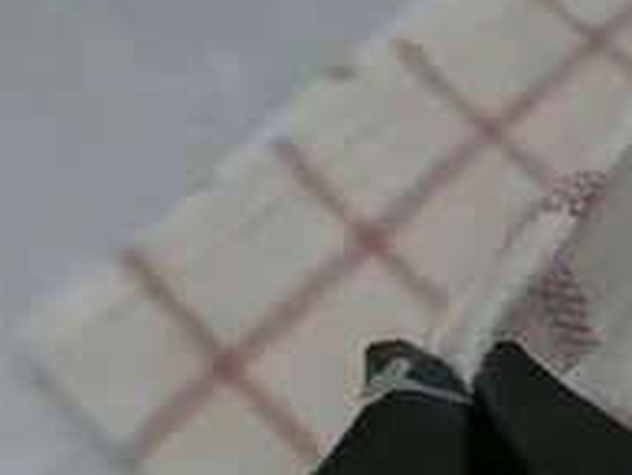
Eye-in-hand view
<question>how far past the spot at pixel <227, 391> is the spot at pixel <561, 1>, depth-wise
I need it in inches. Number only.</question>
<answer>3.2</answer>
<question>Is the gap between the camera and the spot at pixel <214, 365> smaller than 30 inches?</question>
<answer>yes</answer>
<question>How far does the camera sit from the spot at pixel <407, 371> (inches)? Number only.</question>
<answer>3.8</answer>
<question>If I'm looking through this camera, how far away is the spot at pixel <106, 116> (inches)? Number only.</question>
<answer>12.7</answer>
<question>How far is the spot at pixel <316, 401> from where the picture was taken (inches)? Number only.</question>
<answer>11.4</answer>
<question>Give me the direct distance from the spot at pixel <407, 371> to the spot at pixel <106, 116>. I need it in inches. Number only.</question>
<answer>9.6</answer>
<question>Quick one: depth of the spot at pixel <620, 470> (inches)? Number only.</question>
<answer>2.9</answer>
<question>In the actual world, the spot at pixel <227, 391> is how far from the spot at pixel <214, 365> (inches)? Number only.</question>
<answer>0.3</answer>
